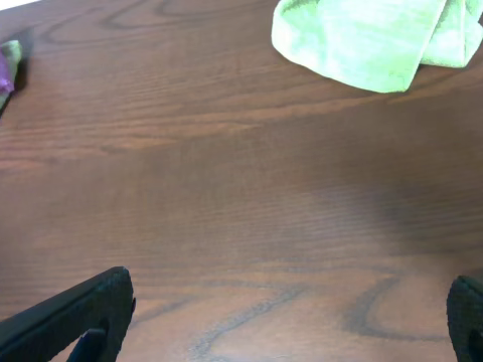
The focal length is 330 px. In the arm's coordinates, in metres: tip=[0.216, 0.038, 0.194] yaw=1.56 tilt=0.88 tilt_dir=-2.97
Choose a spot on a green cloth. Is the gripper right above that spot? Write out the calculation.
Green cloth: at (362, 40)
Where the gripper would land: (341, 320)
Gap right in the picture ≈ 0.043 m
Gap up in the picture ≈ 0.283 m
Picture right, in the arm's axes = (cos(yaw), sin(yaw)) = (cos(1.56), sin(1.56)) = (0.011, 1.000)
Picture up, in the arm's axes = (-sin(yaw), cos(yaw)) = (-1.000, 0.011)
Move = gap right × picture right + gap up × picture up = 0.043 × (0.011, 1.000) + 0.283 × (-1.000, 0.011) = (-0.283, 0.046) m
Goal = tip + move = (0.216, 0.038) + (-0.283, 0.046) = (-0.067, 0.084) m
Distance to move = √((-0.283)² + 0.046²) = 0.287 m
Lined up (within 0.02 m)? 0.287 ≥ 0.02, so no
